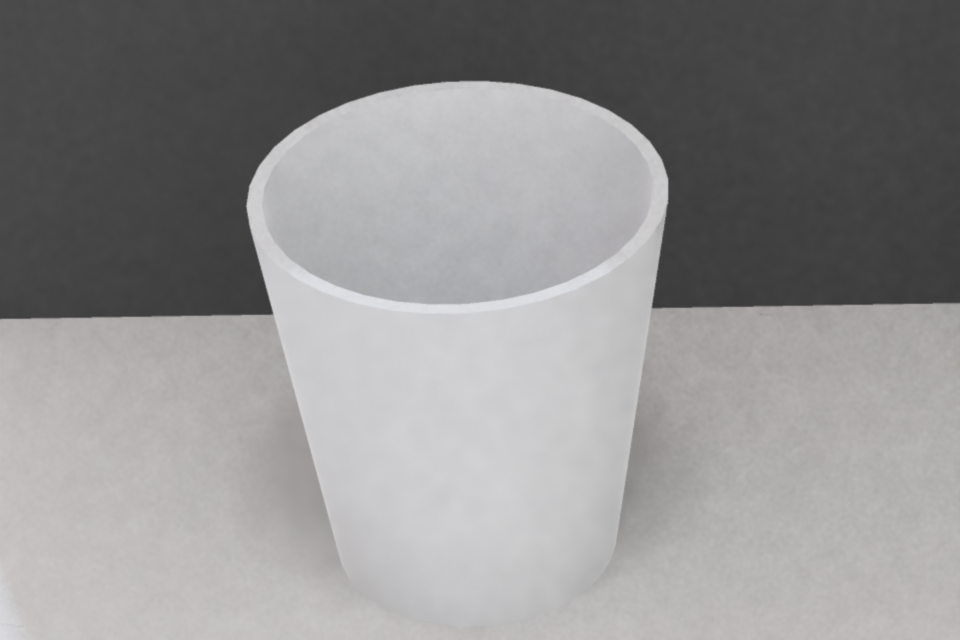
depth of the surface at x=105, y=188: 35 inches.
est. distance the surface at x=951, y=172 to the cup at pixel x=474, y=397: 6 inches.
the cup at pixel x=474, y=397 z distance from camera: 31 inches.
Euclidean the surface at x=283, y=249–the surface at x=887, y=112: 6 inches.
